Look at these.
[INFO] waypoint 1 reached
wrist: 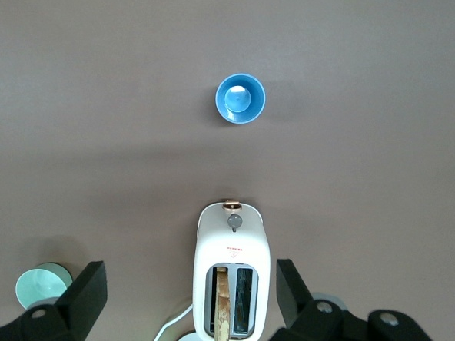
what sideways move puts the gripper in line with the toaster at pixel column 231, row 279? right by 5.0cm
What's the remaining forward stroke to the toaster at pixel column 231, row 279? approx. 33.3cm
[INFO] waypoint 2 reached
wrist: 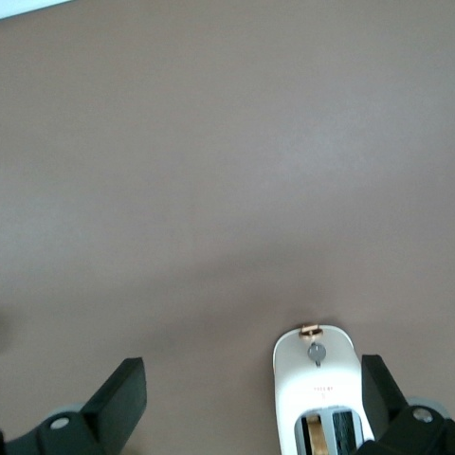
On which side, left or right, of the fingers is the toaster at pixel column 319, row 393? right
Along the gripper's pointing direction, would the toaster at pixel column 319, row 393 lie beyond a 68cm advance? no
